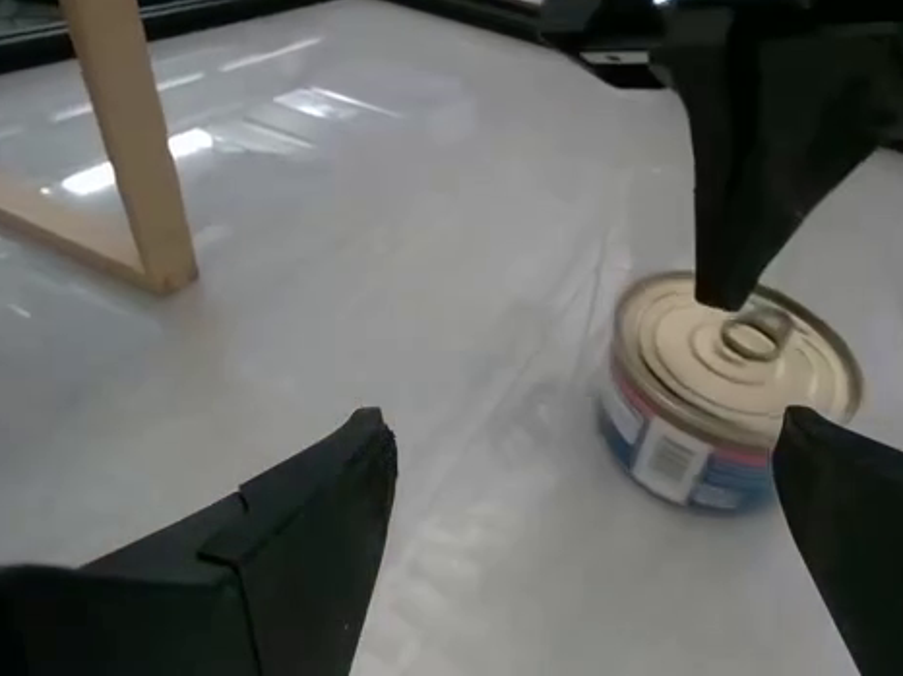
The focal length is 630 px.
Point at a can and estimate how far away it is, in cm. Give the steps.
Pixel: (712, 367)
Endpoints: (607, 373), (846, 420)
Span in pixels = sqrt((846 - 607)^2 + (420 - 373)^2) = 244 px
Real span: about 8.1 cm
Depth = focal length * real span / span in pixels = 630 * 8.1 / 244 = 20.9 cm
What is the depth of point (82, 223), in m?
0.292
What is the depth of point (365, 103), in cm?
47.3
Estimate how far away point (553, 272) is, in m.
0.333
